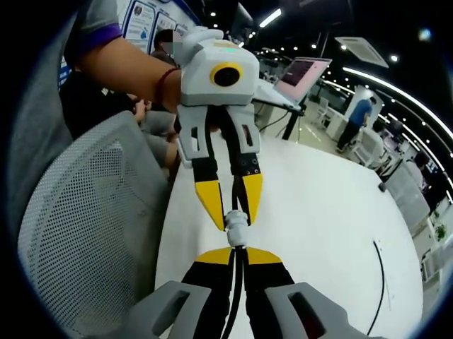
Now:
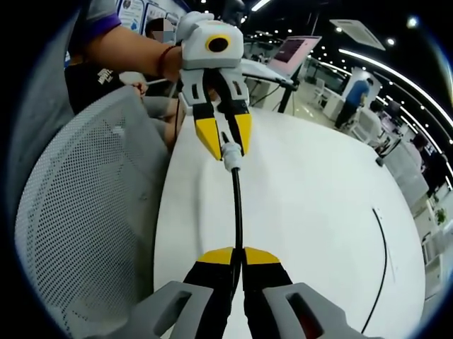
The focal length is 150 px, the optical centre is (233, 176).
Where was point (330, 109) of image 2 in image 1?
[333, 129]
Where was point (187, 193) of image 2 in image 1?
[186, 233]
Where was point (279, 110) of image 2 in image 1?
[285, 135]
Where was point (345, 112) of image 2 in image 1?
[347, 132]
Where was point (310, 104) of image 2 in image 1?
[313, 124]
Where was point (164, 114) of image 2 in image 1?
[167, 131]
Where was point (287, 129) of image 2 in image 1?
[292, 159]
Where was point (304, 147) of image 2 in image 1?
[309, 179]
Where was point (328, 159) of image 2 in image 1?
[332, 191]
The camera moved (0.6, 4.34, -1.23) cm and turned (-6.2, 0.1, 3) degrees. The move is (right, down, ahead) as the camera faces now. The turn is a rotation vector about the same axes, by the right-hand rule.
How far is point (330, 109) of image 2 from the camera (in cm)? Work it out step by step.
In image 1: (333, 129)
Lens distortion: too large to triangulate
Depth ≈ 297.3 cm
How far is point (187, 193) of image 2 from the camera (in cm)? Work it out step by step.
In image 1: (186, 233)
Lens distortion: too large to triangulate
Depth ≈ 24.9 cm
